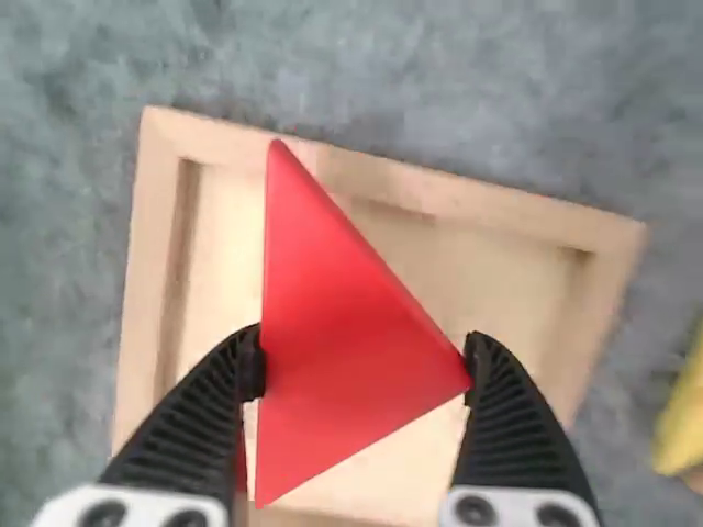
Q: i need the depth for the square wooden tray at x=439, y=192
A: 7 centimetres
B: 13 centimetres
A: B
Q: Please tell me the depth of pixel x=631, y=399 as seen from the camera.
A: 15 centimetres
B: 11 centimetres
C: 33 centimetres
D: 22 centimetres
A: A
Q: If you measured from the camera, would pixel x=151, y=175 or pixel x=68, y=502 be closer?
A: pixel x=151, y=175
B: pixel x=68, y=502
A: B
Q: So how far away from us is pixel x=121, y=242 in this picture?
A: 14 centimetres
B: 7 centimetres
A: A
